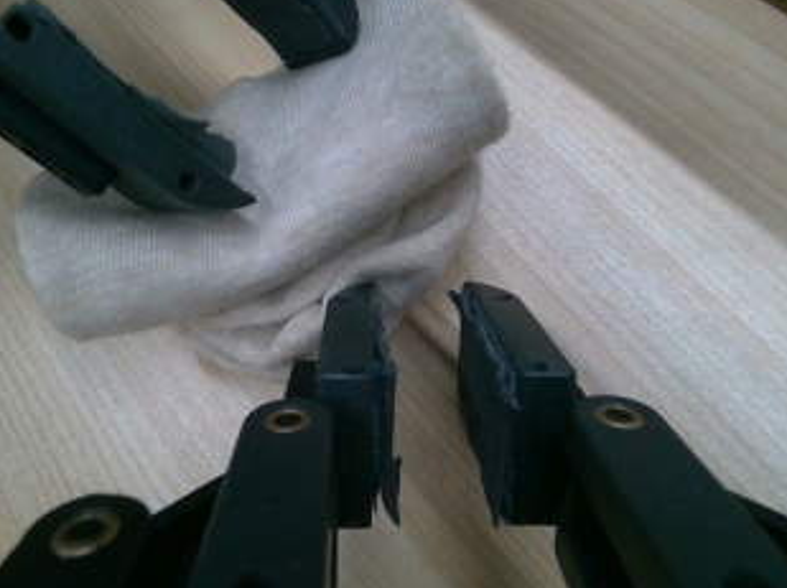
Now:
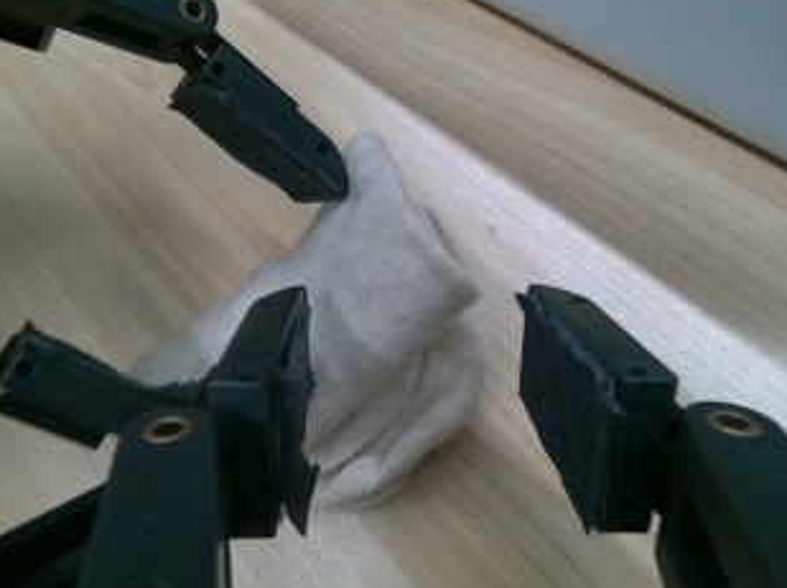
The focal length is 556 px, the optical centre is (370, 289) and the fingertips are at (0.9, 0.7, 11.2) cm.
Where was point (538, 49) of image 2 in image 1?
out of view
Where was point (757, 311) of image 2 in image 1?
[779, 194]
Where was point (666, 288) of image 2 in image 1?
[677, 165]
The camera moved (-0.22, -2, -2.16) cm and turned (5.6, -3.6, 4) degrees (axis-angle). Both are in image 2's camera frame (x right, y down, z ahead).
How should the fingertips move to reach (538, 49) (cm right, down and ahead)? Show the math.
Match in image 1: out of view, so can't triangulate
Depth ≈ 17.4 cm
Right of the camera = (x − centre x) × depth / focal length = (538 − 370) × 17.4 / 556 = 5.3 cm
Down from the camera = (y − centre y) × depth / focal length = (49 − 289) × 17.4 / 556 = -7.5 cm
From the fingertips = (right, down, depth) − fingertips = (5.3, -7.5, 17.4) − (0.9, 0.7, 11.2) = (4.4, -8.2, 6.2) cm
If I closed now, would that point be between the fingertips? no
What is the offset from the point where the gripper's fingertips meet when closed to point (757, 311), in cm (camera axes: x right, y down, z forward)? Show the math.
Match in image 1: (779, 194)
Lens distortion: small
Without the rotation = (779, 194) rotated by (-5.6, 3.6, -4) degrees = (823, 215)
Shift in y = 215 − 311 = -96 px
Pixels from centre = 215 − 289 = -74 px
Depth = (focal length × move down − pixels from centre × move ahead) / shift = (556 × (-2) − (-74) × (-2.16)) / (-96) = (-1112 − 159.84) / (-96) = -1271.84 / (-96) = 13.2 cm
Right of the camera = (x − centre x) × depth / focal length = (757 − 370) × 13.2 / 556 = 9.2 cm
Down from the camera = (y − centre y) × depth / focal length = (311 − 289) × 13.2 / 556 = 0.5 cm
From the fingertips = (right, down, depth) − fingertips = (9.2, 0.5, 13.2) − (0.9, 0.7, 11.2) = (8.3, -0.2, 2.0) cm
If I closed now, would that point be between the fingertips? no
